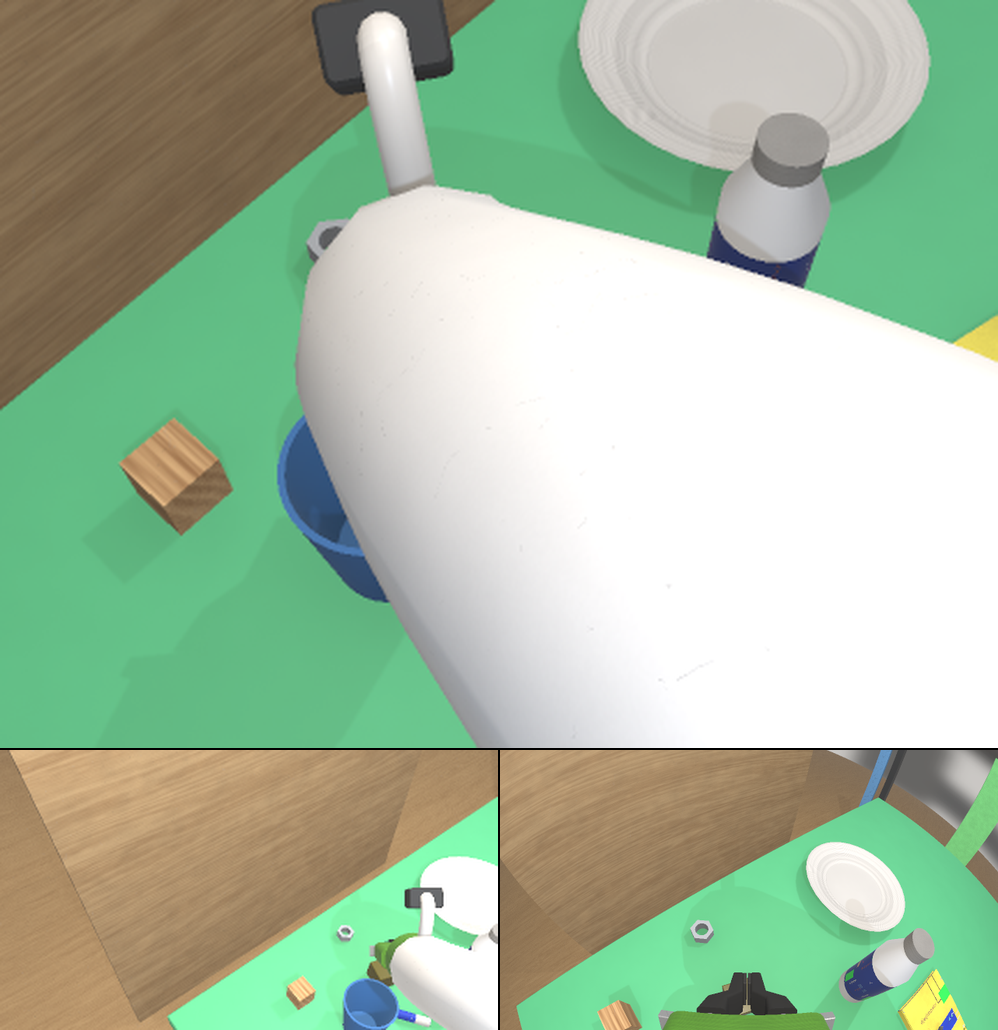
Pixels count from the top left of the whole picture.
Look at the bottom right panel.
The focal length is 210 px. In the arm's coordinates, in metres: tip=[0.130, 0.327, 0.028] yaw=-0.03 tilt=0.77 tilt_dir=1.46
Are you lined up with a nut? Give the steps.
Nut: pixel (700, 926)
Where the gripper would land if lowered straight down: (741, 998)
Offset right in the picture ≈ -0.053 m
Offset up in the picture ≈ 0.094 m
Picture right, in the arm's axes = (cos(yaw), sin(yaw)) = (cos(-0.03), sin(-0.03)) = (1.000, -0.030)
Picture up, in the arm's axes = (-sin(yaw), cos(yaw)) = (0.030, 1.000)
Move = offset right * picture right + offset up * picture up = -0.053 * (1.000, -0.030) + 0.094 * (0.030, 1.000) = (-0.050, 0.096) m
New position = tip + move = (0.130, 0.327) + (-0.050, 0.096) = (0.080, 0.423) m
Length of the move = sqrt((-0.050)^2 + 0.096^2) = 0.108 m
Lined up (within 0.02 m)? 0.108 >= 0.02, so no
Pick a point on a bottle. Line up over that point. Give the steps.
Bottle: pixel (886, 966)
Where the gripper would land if lowered straight down: (741, 998)
Offset right in the picture ≈ 0.129 m
Offset up in the picture ≈ 0.010 m
Picture right, in the arm's axes = (cos(yaw), sin(yaw)) = (cos(-0.03), sin(-0.03)) = (1.000, -0.030)
Picture up, in the arm's axes = (-sin(yaw), cos(yaw)) = (0.030, 1.000)
Move = offset right * picture right + offset up * picture up = 0.129 * (1.000, -0.030) + 0.010 * (0.030, 1.000) = (0.129, 0.006) m
New position = tip + move = (0.130, 0.327) + (0.129, 0.006) = (0.259, 0.333) m
Length of the move = sqrt(0.129^2 + 0.006^2) = 0.129 m
Already lined up (within 0.02 m)? 0.129 >= 0.02, so no
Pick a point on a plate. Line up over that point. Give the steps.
Plate: pixel (855, 886)
Where the gripper would land if lowered straight down: (741, 998)
Offset right in the picture ≈ 0.198 m
Offset up in the picture ≈ 0.184 m
Picture right, in the arm's axes = (cos(yaw), sin(yaw)) = (cos(-0.03), sin(-0.03)) = (1.000, -0.030)
Picture up, in the arm's axes = (-sin(yaw), cos(yaw)) = (0.030, 1.000)
Move = offset right * picture right + offset up * picture up = 0.198 * (1.000, -0.030) + 0.184 * (0.030, 1.000) = (0.204, 0.178) m
New position = tip + move = (0.130, 0.327) + (0.204, 0.178) = (0.334, 0.505) m
Length of the move = sqrt(0.204^2 + 0.178^2) = 0.271 m
Already lined up (within 0.02 m)? 0.271 >= 0.02, so no
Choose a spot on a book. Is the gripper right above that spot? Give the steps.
Book: pixel (932, 1008)
Where the gripper would land if lowered straight down: (741, 998)
Offset right in the picture ≈ 0.288 m
Offset up in the picture ≈ -0.047 m
Picture right, in the arm's axes = (cos(yaw), sin(yaw)) = (cos(-0.03), sin(-0.03)) = (1.000, -0.030)
Picture up, in the arm's axes = (-sin(yaw), cos(yaw)) = (0.030, 1.000)
Move = offset right * picture right + offset up * picture up = 0.288 * (1.000, -0.030) + (-0.047) * (0.030, 1.000) = (0.287, -0.056) m
New position = tip + move = (0.130, 0.327) + (0.287, -0.056) = (0.417, 0.271) m
Length of the move = sqrt(0.287^2 + (-0.056)^2) = 0.292 m
Lined up (within 0.02 m)? 0.292 >= 0.02, so no
